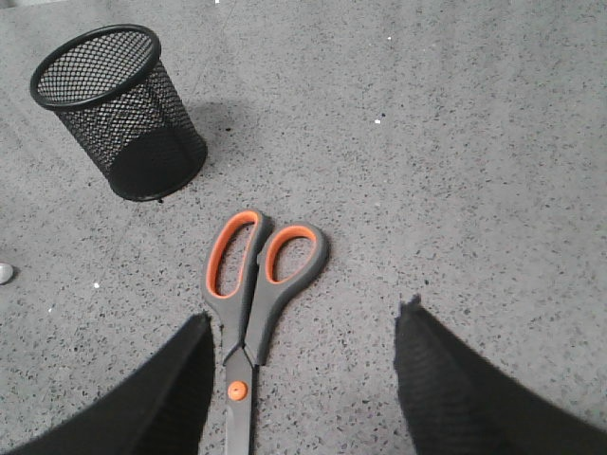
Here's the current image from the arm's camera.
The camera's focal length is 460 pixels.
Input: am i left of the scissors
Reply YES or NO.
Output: NO.
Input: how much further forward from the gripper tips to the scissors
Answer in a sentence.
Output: I'd say 14.0 centimetres.
